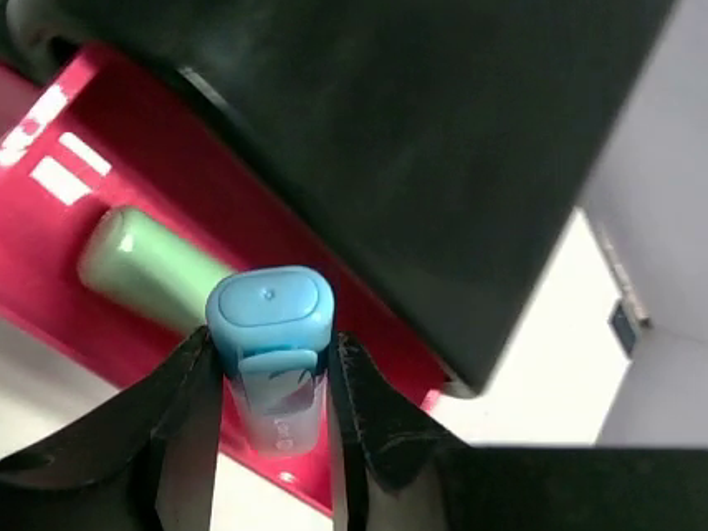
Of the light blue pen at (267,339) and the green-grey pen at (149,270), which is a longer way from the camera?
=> green-grey pen
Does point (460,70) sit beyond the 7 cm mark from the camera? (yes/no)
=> yes
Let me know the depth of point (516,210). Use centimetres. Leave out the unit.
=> 21.7
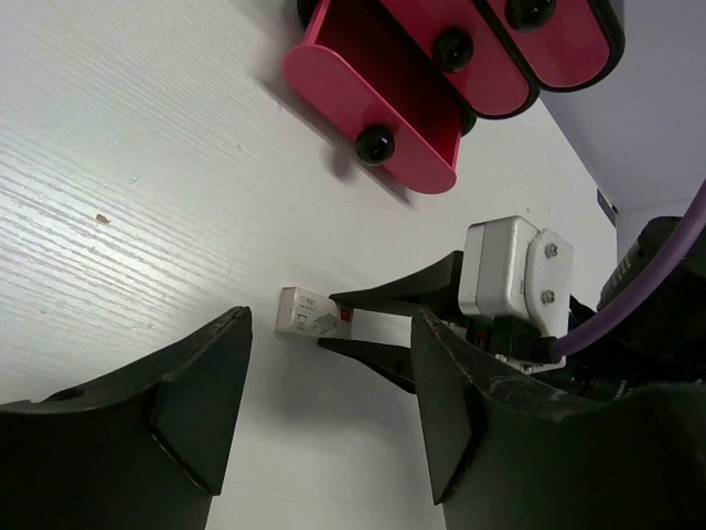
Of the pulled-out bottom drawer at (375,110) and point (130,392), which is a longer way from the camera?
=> pulled-out bottom drawer at (375,110)
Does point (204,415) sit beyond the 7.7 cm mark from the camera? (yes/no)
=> yes
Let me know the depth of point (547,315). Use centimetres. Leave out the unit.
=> 17.4
